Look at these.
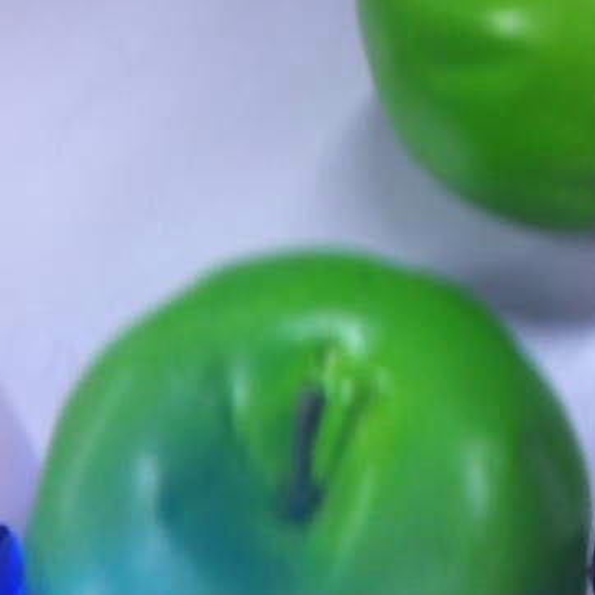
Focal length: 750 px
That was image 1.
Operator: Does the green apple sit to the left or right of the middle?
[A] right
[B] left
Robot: A
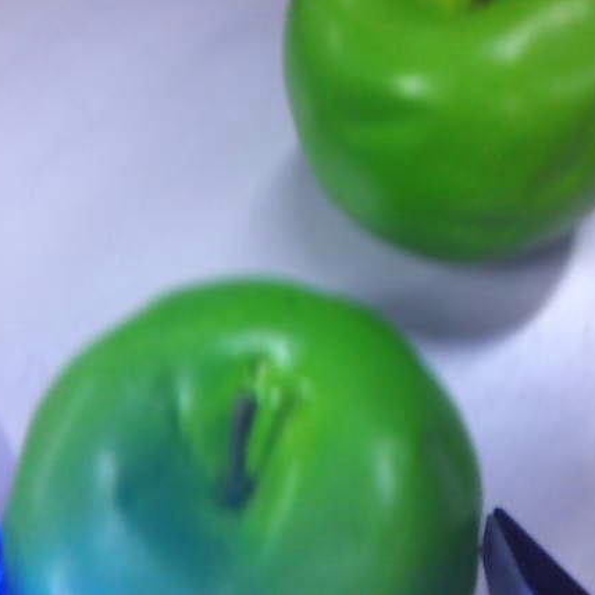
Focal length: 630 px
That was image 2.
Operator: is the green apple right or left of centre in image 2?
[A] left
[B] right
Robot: B
